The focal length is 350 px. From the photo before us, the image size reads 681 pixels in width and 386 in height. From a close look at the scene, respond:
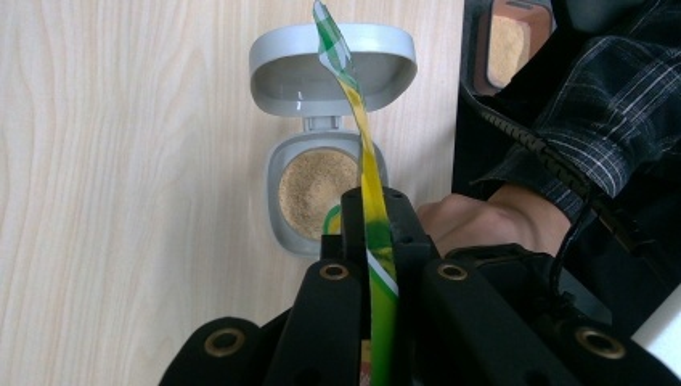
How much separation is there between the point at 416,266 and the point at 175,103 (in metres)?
0.277

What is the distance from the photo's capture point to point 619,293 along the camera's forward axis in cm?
32.2

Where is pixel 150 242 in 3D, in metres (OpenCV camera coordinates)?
(-0.157, 0.040, 0.285)

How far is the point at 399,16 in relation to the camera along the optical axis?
0.322 m

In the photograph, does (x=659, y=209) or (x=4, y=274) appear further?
(x=659, y=209)

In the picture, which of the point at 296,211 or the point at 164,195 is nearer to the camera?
the point at 296,211

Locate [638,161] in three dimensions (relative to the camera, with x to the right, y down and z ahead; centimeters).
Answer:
(22.5, -2.4, 26.2)

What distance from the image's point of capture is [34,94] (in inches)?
10.86

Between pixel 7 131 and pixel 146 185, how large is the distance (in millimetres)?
112

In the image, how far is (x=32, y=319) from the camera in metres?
0.271

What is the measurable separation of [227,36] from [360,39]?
0.707 ft

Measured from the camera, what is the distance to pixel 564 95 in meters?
0.290

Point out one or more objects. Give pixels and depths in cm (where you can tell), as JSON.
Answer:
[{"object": "pouch", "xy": [370, 224]}, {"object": "small grey plastic container", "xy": [317, 197], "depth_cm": 22.0}]

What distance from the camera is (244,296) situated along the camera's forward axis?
295 mm

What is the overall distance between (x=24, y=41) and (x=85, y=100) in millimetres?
64

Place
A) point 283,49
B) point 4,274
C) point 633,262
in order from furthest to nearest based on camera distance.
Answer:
1. point 633,262
2. point 4,274
3. point 283,49

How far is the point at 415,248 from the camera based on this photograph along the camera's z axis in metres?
0.082

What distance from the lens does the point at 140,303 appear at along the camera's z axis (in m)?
0.283
